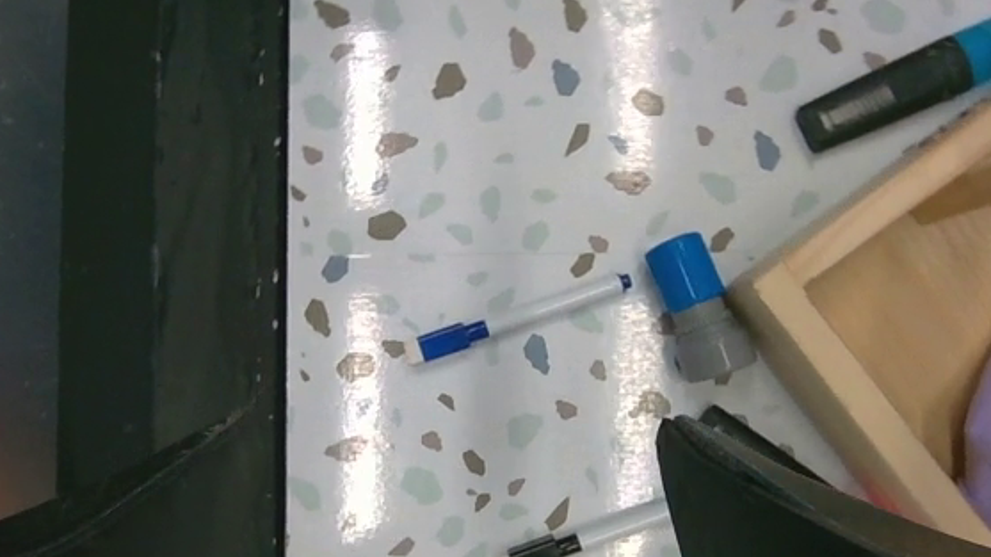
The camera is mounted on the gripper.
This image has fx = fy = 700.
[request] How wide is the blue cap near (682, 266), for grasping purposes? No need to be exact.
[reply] ~1in
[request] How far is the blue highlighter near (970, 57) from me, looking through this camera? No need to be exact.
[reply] ~12in
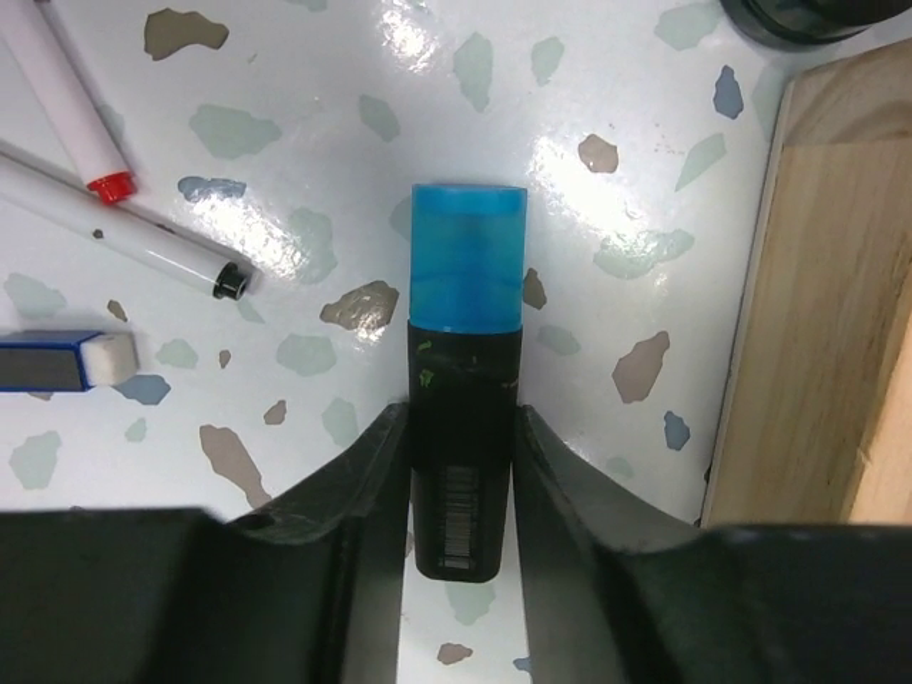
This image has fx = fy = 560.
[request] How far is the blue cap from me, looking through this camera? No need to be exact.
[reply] ~5in
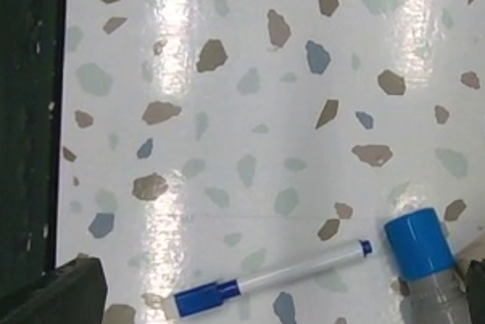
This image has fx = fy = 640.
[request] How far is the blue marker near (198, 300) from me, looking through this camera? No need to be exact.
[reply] ~13in
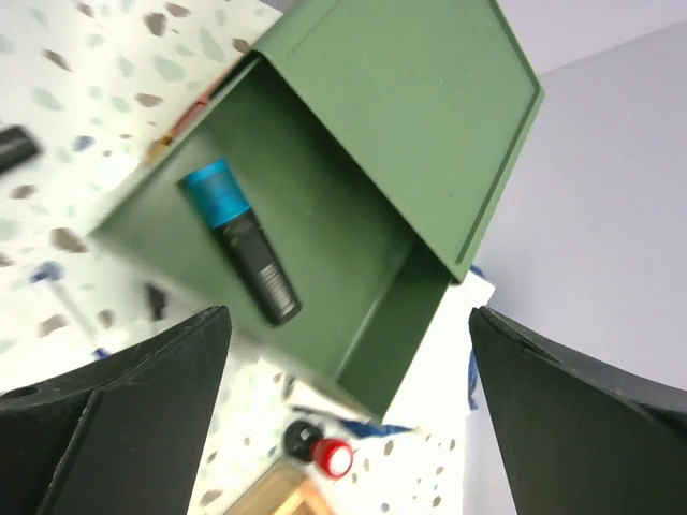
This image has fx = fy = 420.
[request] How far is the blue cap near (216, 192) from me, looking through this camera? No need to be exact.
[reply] ~9in
